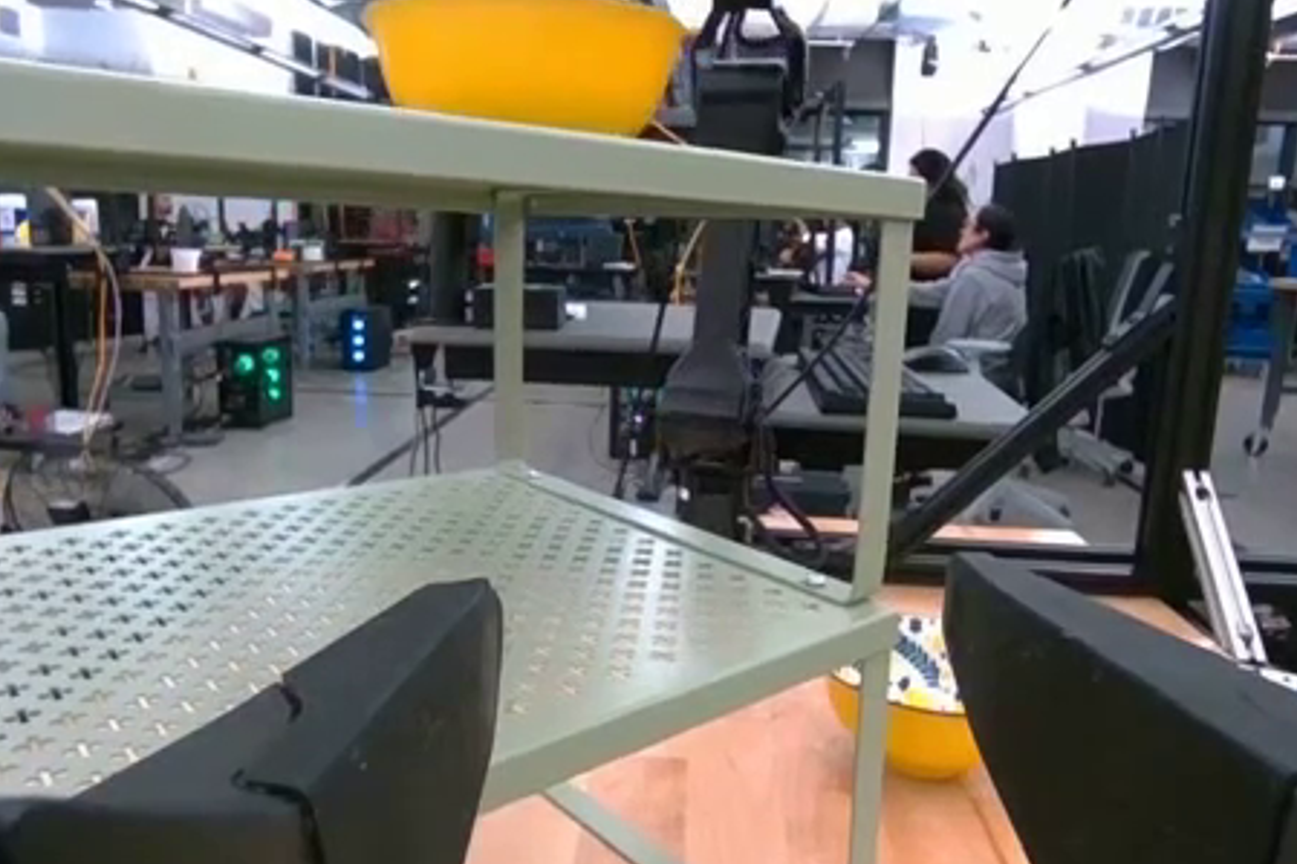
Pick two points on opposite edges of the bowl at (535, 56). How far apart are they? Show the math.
True size: about 10.7 cm
Edge pixels: (373, 36), (669, 71)
Size in the image = sqrt((669 - 373)^2 + (71 - 36)^2) = 298 px
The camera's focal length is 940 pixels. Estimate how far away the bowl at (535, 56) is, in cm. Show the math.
Distance from the camera = focal length * true size / size in the image = 940 * 10.7 / 298 = 33.8 cm
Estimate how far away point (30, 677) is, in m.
0.23
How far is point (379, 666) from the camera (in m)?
0.08
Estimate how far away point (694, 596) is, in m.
0.31
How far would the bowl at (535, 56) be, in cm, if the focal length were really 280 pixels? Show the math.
Distance from the camera = focal length * true size / size in the image = 280 * 10.7 / 298 = 10.1 cm
